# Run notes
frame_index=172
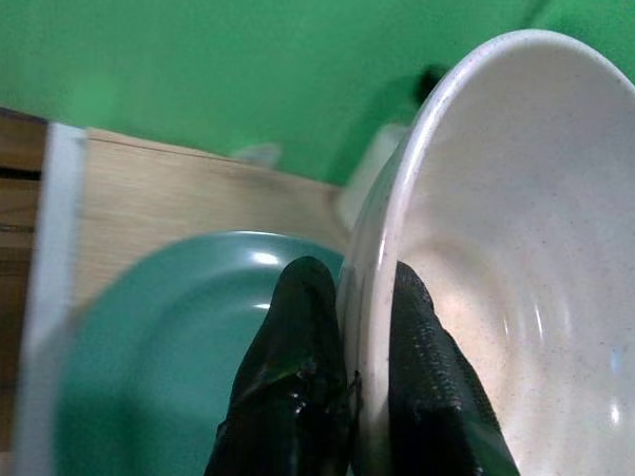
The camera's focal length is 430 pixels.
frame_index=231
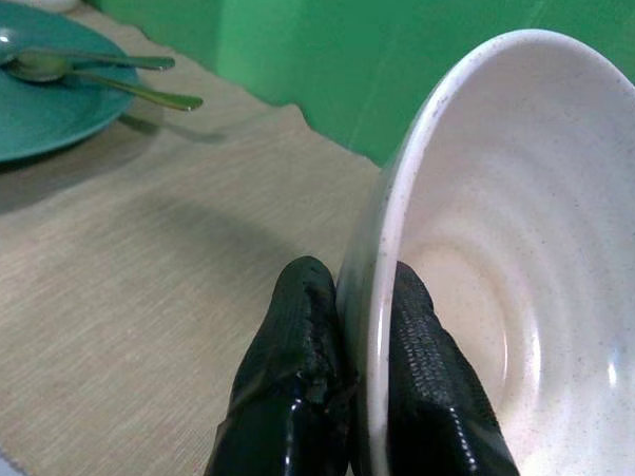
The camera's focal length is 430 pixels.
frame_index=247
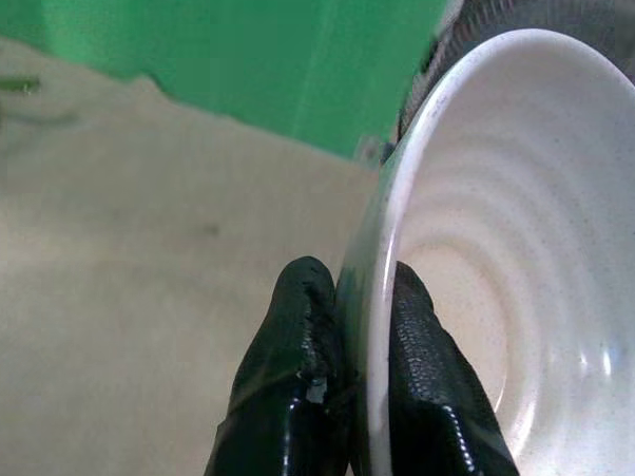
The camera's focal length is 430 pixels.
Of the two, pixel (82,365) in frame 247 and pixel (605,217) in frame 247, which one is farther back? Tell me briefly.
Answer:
Pixel (82,365) in frame 247 is more distant.
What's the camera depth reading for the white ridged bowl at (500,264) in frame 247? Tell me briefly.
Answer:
That's 14.8 centimetres.
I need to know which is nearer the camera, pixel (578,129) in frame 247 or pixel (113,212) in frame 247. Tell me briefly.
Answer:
Pixel (578,129) in frame 247 is nearer the lens.
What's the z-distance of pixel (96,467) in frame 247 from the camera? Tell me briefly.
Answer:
17.7 centimetres.
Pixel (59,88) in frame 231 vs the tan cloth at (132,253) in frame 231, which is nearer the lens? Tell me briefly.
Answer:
The tan cloth at (132,253) in frame 231 is in front.
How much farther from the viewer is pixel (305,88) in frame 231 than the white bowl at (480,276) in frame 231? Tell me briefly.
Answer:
22.2 centimetres farther.
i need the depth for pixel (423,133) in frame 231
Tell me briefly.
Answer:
About 7.0 centimetres from the camera.
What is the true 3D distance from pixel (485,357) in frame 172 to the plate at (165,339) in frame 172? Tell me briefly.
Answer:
Around 14.9 centimetres.
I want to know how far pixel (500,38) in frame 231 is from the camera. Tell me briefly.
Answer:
Pixel (500,38) in frame 231 sits about 9.0 centimetres away.
